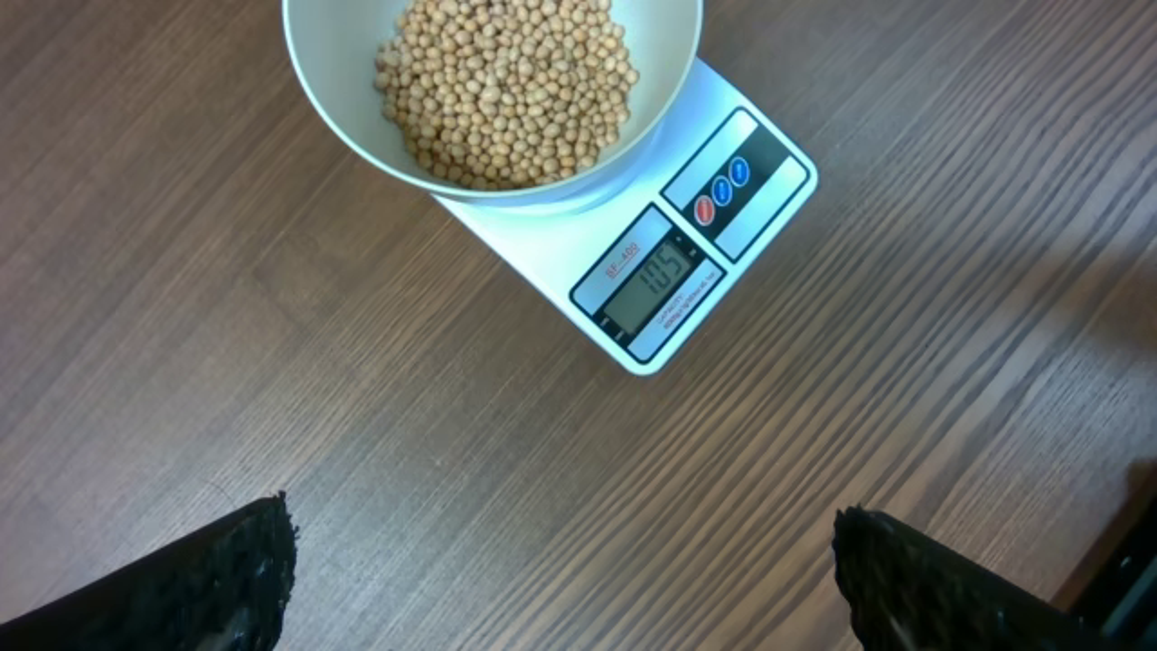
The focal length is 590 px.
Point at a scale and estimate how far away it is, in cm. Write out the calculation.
Pixel: (640, 250)
Edge pixels: (542, 292), (730, 84)
Size in the image = √((730 − 542)² + (292 − 84)²) = 280 px
True size ≈ 15.1 cm
Depth = focal length × true size / size in the image = 590 × 15.1 / 280 = 31.8 cm
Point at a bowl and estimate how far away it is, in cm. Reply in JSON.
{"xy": [338, 29], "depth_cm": 25.6}
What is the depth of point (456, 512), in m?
0.311
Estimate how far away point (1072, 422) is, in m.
0.318
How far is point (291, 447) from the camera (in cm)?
31.4
